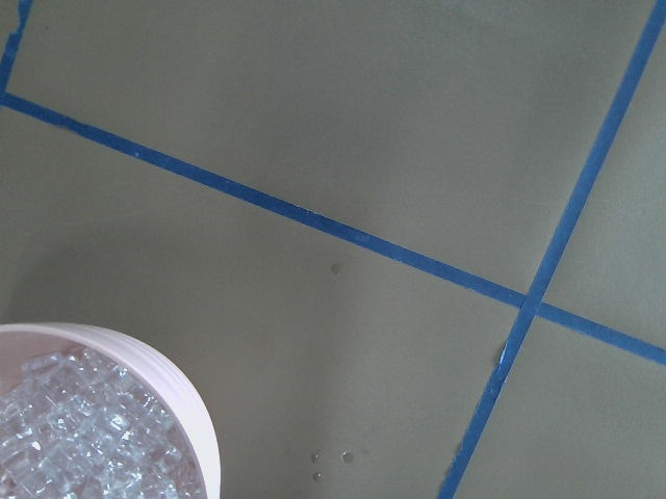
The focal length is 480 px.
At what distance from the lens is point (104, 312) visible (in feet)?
1.138

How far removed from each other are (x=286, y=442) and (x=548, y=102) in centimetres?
29.0

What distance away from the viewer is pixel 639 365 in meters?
0.316

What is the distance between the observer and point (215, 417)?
34.4 centimetres

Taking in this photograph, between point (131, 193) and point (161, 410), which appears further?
point (131, 193)

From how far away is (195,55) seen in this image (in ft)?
1.078

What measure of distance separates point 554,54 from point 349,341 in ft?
0.757

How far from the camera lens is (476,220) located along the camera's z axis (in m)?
0.319

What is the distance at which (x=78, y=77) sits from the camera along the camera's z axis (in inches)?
13.26

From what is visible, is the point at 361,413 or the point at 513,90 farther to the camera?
the point at 361,413

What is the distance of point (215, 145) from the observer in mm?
331

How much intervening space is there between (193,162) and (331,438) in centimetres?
21.5

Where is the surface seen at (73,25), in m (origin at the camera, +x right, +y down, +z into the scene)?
(-0.182, -0.156, 0.335)

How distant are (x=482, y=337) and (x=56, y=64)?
1.151 feet

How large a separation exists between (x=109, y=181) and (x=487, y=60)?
270mm

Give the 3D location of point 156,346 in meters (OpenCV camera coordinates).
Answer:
(-0.127, 0.071, 0.345)

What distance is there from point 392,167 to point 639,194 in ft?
0.521

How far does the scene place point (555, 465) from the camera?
0.324 metres

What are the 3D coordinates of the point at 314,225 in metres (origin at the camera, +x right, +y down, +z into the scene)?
(-0.013, -0.016, 0.329)

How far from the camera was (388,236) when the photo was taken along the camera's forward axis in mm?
325
